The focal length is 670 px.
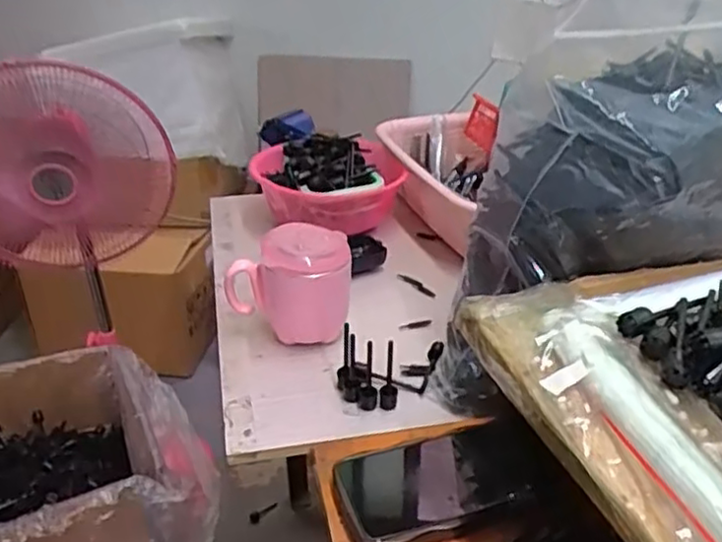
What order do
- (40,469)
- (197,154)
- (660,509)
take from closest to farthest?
(660,509), (40,469), (197,154)

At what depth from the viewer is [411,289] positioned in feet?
2.33

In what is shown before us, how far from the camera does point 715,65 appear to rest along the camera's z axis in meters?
0.52

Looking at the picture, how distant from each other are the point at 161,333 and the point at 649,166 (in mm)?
1417

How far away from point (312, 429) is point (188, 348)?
1239mm

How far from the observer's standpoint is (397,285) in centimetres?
71.7

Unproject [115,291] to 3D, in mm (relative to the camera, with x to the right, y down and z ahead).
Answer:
(-574, 47, 1559)

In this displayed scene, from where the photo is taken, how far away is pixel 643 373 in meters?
0.35

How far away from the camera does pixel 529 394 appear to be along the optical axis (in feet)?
1.17

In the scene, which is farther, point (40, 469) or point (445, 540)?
point (40, 469)

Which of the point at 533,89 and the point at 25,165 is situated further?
the point at 25,165

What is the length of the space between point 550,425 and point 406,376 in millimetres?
251

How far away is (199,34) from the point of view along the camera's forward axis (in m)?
1.69

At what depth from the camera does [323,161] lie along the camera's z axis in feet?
2.57

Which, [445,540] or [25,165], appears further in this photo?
[25,165]

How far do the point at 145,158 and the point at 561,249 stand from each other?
0.74 metres

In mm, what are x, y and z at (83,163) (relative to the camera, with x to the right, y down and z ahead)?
(-424, -165, 1017)

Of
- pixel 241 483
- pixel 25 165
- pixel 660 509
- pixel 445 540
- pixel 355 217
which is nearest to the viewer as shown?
pixel 660 509

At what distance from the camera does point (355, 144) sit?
31.95 inches

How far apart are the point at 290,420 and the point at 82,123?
64.1cm

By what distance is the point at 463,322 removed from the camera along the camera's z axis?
421 millimetres

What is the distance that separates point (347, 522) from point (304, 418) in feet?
0.39

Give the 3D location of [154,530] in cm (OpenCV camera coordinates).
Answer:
(-26.7, 33.5, 85.8)
